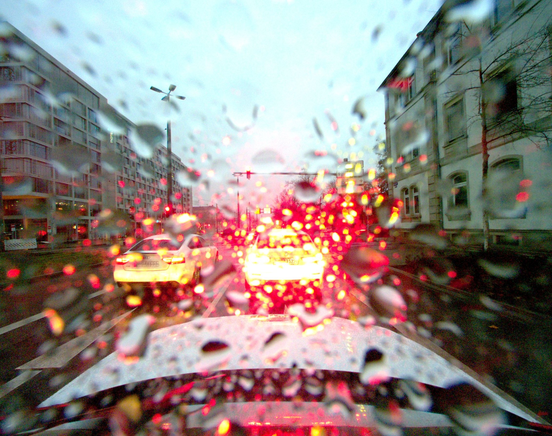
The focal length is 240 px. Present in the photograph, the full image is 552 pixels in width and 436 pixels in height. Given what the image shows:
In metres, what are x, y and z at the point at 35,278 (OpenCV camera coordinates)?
(-7.34, 1.81, 6.81)

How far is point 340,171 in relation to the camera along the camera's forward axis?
1666 cm

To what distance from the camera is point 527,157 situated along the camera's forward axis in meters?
9.26

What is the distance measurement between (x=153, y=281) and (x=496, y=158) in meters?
13.7

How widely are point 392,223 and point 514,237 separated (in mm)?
8849

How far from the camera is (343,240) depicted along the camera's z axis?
16.2 ft

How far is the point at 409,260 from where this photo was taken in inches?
314

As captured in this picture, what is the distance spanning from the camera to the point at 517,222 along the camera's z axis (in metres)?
9.64

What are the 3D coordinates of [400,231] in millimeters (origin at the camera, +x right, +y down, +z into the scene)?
(8935, 962, 17567)

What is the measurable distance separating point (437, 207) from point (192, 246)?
13641mm

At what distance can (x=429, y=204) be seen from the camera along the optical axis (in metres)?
14.5

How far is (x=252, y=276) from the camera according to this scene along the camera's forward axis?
4.92 m

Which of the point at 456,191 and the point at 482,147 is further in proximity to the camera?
the point at 456,191

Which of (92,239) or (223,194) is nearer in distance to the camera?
(223,194)

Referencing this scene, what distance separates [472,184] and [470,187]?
0.19 m

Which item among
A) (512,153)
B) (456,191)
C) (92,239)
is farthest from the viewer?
(92,239)

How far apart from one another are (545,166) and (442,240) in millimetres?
5604

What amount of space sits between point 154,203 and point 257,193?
3645 cm

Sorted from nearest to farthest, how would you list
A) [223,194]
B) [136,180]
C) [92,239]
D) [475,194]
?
[475,194], [223,194], [92,239], [136,180]

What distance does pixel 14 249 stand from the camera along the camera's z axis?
20.8 meters

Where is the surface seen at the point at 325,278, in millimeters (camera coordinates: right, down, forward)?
(992, 1228, 4891)

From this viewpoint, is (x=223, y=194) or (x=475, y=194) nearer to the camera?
(x=475, y=194)

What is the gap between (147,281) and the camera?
196 inches
